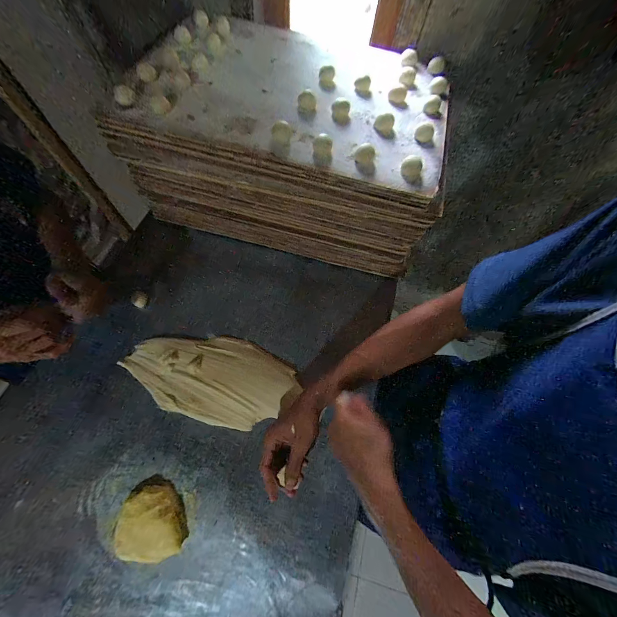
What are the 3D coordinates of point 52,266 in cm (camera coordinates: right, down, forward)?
(-47.6, -7.8, 48.6)

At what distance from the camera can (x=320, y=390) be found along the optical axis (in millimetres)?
441

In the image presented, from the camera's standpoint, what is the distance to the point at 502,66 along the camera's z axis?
46.3 cm

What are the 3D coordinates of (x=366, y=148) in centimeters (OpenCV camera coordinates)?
(9.8, -26.9, 44.2)

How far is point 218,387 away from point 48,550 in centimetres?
31.5

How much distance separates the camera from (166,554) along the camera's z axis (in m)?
0.375

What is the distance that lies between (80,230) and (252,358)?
416 mm

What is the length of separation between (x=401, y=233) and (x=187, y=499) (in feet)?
1.914

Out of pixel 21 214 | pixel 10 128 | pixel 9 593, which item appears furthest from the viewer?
pixel 21 214

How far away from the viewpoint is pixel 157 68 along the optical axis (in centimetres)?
50.1

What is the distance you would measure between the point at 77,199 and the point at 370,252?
0.580 meters

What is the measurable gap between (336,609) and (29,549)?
0.452 m

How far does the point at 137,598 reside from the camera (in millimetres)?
368

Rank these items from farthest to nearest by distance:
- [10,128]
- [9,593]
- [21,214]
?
[21,214], [10,128], [9,593]

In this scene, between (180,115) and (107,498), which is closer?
(107,498)

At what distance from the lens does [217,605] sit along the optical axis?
0.368 metres

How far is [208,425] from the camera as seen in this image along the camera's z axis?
1.496ft

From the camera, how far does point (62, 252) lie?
49.3 cm

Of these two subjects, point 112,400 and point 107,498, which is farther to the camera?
point 112,400

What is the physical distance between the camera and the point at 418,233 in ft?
1.625

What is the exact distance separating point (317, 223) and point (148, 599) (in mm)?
652

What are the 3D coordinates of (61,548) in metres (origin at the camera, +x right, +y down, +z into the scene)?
(-0.359, 0.350, 0.381)
